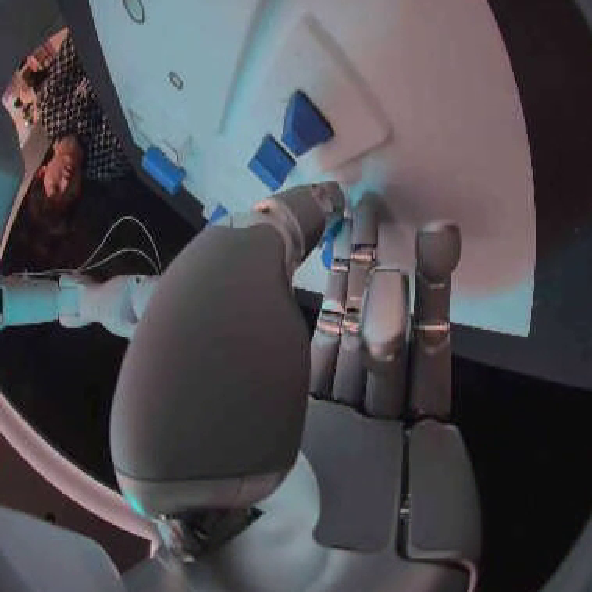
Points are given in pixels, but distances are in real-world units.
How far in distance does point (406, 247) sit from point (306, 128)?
9.7 centimetres

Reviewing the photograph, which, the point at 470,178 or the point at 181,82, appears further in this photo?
the point at 181,82

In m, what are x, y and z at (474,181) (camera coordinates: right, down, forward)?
(0.081, -0.040, 0.071)

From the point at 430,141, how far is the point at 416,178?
2.1cm

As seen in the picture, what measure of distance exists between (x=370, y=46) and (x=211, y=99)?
0.338 ft

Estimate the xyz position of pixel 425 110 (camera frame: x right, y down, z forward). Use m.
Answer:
(0.052, -0.057, 0.062)

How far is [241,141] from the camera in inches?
5.29

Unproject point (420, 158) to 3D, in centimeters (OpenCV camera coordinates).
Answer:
(5.8, -5.0, 8.0)

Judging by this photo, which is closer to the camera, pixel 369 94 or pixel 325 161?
pixel 369 94

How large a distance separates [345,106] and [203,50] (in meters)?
0.081

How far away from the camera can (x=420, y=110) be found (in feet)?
0.206

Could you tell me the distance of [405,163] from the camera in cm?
8.7

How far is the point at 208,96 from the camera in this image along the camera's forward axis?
4.13 inches

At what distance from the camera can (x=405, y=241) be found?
0.132 metres

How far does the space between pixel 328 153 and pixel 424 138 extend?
48 millimetres

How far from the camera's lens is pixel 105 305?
1.210 ft

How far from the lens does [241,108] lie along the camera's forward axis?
0.108m

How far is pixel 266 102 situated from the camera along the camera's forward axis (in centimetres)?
9.2

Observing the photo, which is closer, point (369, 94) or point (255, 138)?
point (369, 94)

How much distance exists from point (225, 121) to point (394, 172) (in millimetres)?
116

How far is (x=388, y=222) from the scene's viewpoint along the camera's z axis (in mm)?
128
